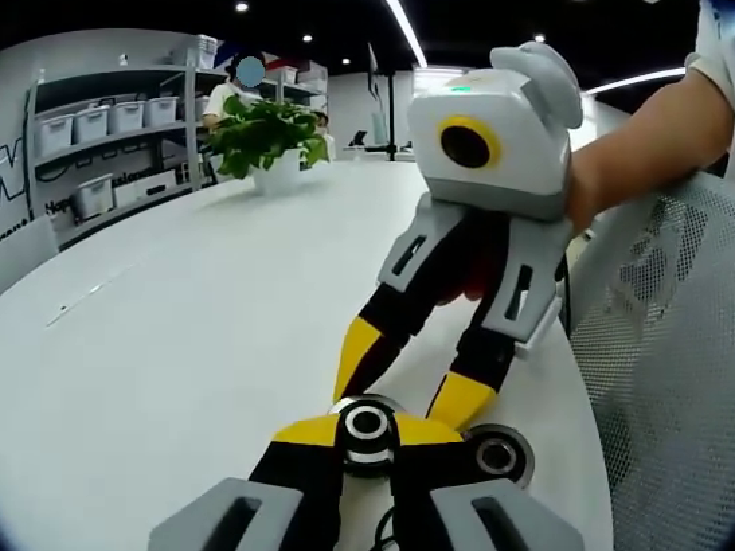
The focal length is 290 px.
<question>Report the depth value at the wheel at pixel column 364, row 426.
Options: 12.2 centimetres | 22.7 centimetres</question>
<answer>12.2 centimetres</answer>
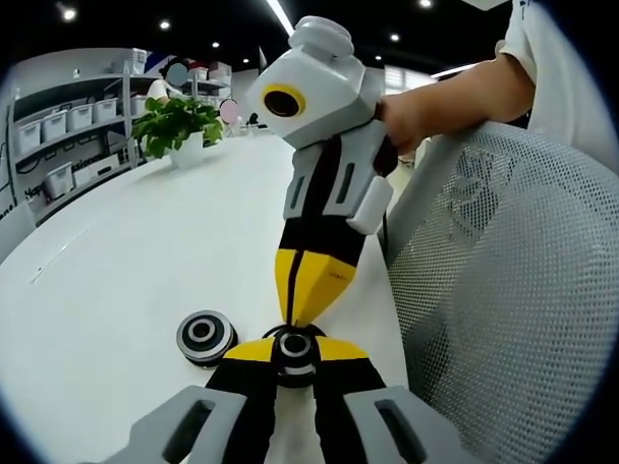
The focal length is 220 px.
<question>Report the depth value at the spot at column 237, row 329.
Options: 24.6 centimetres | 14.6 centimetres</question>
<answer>14.6 centimetres</answer>
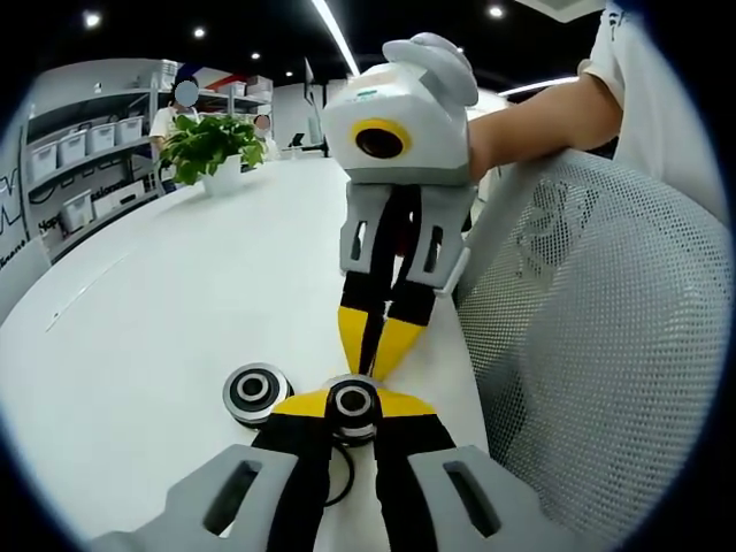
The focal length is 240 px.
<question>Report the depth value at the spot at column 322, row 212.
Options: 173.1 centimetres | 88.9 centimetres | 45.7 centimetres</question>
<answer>45.7 centimetres</answer>
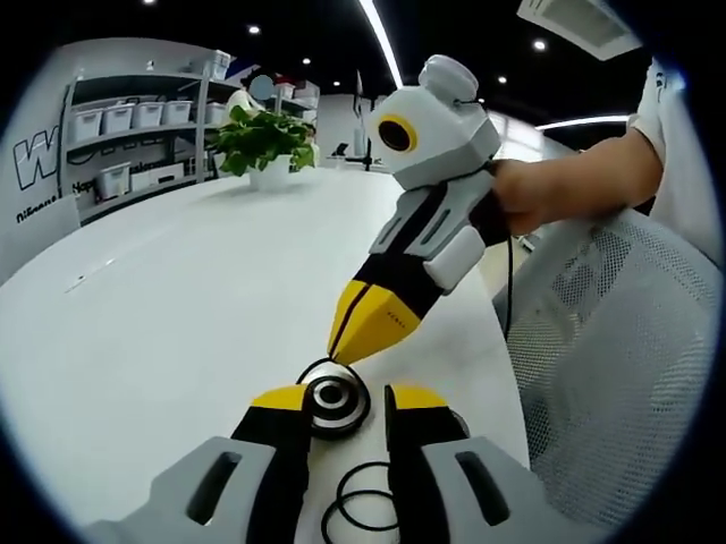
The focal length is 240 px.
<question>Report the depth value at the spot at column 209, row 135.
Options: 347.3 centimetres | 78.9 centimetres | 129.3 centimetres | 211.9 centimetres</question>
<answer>211.9 centimetres</answer>
